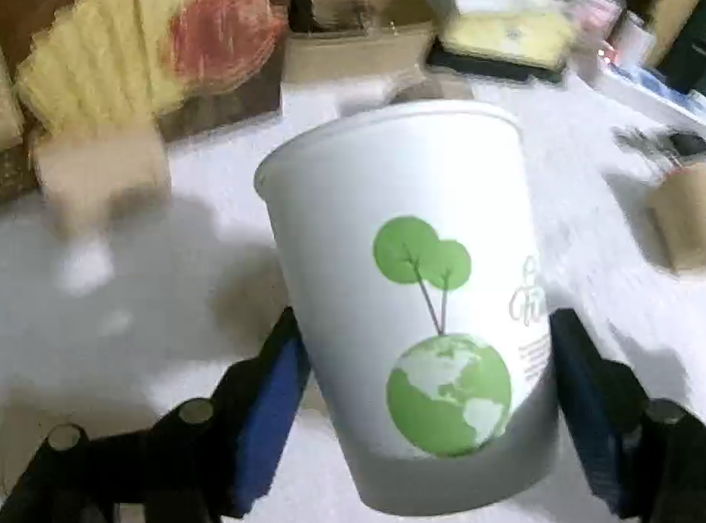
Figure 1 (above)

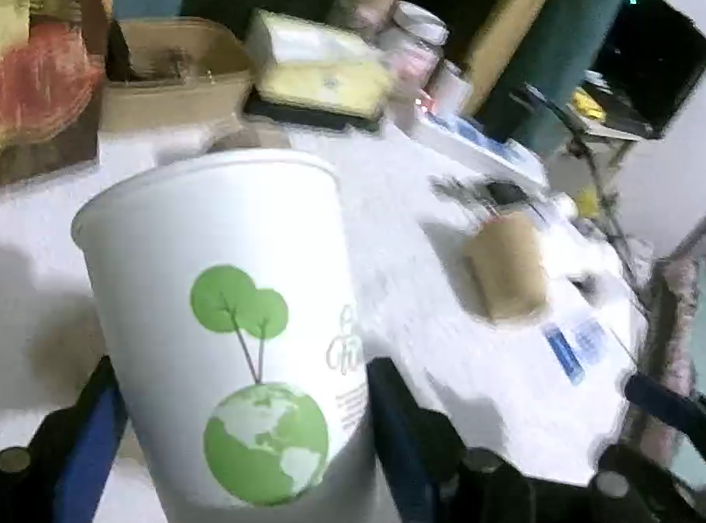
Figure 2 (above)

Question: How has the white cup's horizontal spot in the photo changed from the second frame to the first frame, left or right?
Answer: Right

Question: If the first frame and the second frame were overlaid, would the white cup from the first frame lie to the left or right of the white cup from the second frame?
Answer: Right

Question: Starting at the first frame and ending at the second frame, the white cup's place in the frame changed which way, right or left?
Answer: Left

